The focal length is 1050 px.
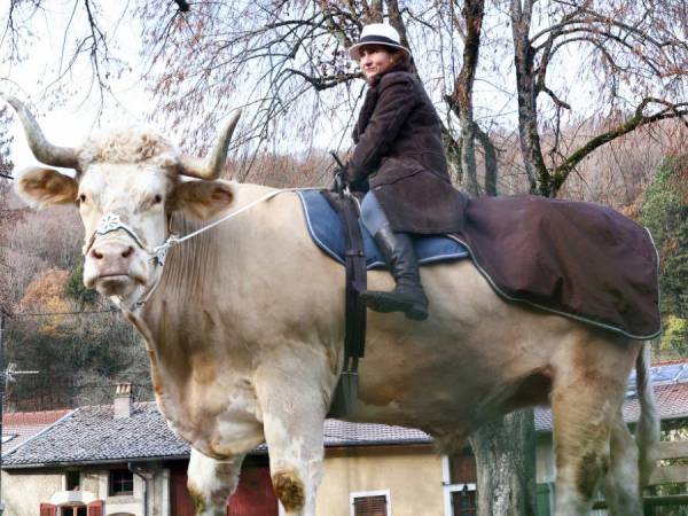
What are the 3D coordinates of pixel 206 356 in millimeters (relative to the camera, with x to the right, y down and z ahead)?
(-730, 523, 5590)

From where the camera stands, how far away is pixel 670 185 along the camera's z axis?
1527 centimetres

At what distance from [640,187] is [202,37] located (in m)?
6.45

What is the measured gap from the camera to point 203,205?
223 inches

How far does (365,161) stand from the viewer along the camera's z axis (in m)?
6.00

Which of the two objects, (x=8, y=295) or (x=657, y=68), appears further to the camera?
(x=8, y=295)

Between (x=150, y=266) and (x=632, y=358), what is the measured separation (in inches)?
116

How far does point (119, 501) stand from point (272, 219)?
36.7 meters

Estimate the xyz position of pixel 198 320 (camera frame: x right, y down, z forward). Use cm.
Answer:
(-78, 33, 562)

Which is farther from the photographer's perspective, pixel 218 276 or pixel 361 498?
pixel 361 498

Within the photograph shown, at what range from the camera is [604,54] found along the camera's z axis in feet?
42.7

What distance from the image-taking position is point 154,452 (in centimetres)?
3944

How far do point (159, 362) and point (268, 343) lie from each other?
0.67 m

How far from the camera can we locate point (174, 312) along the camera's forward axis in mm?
5664

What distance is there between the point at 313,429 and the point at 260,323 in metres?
0.61

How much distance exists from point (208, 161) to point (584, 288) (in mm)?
2285

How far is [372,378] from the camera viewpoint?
229 inches

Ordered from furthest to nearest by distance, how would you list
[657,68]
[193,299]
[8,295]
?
[8,295], [657,68], [193,299]

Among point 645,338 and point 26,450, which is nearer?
point 645,338

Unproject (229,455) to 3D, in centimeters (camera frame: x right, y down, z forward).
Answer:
(-62, 108, 574)

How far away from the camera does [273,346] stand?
215 inches

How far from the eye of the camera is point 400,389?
5902mm

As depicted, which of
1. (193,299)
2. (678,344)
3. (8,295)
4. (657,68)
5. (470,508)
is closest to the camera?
(193,299)
